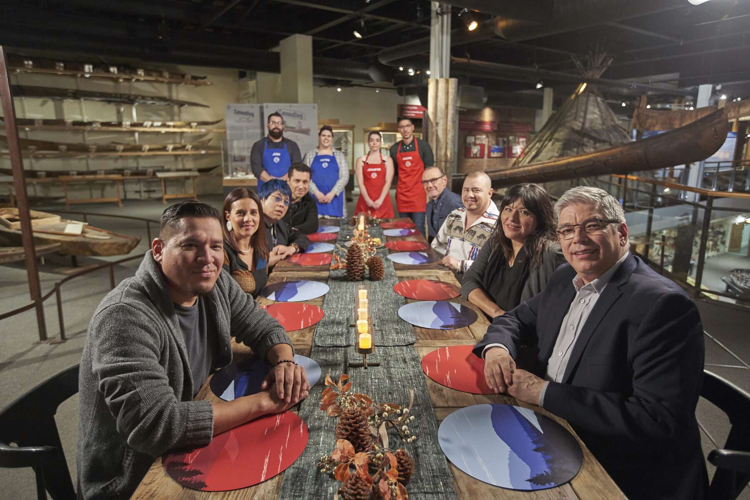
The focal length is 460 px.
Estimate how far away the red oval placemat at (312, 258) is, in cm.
321.1
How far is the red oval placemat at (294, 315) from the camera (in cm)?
210.9
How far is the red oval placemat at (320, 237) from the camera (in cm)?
404.3
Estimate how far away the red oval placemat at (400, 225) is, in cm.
460.4
